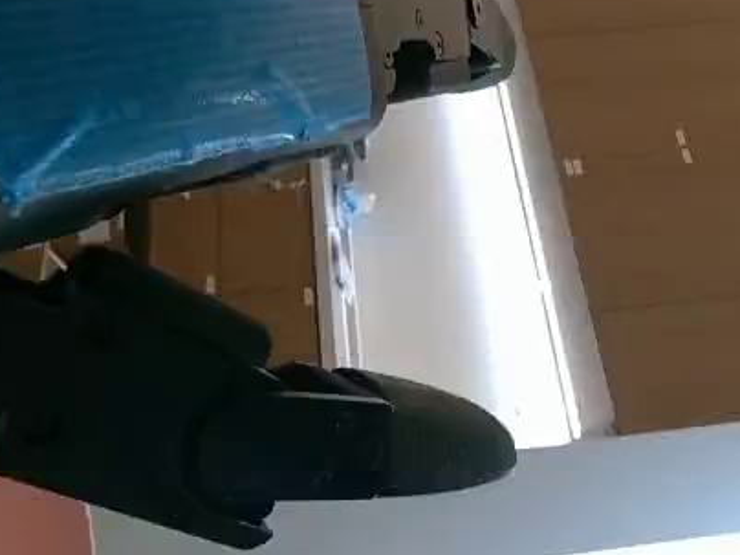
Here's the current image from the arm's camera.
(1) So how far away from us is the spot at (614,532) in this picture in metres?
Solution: 0.92
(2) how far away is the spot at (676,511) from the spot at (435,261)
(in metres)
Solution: 1.39
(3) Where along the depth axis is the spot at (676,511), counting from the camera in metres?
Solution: 0.92
